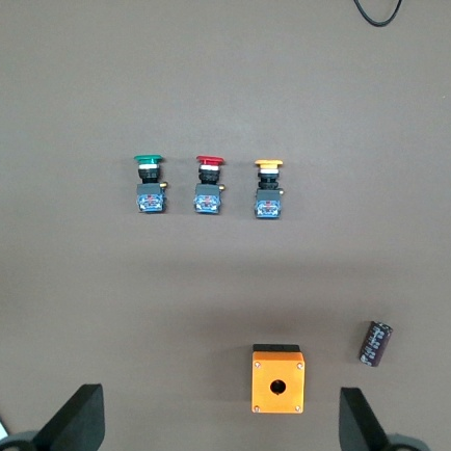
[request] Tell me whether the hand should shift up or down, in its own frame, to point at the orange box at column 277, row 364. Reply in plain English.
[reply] The gripper should go down.
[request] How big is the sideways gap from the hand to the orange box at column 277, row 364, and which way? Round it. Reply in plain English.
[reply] Approximately 5 cm to the right.
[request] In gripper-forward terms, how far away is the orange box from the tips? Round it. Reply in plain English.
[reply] That'd be 38 cm.
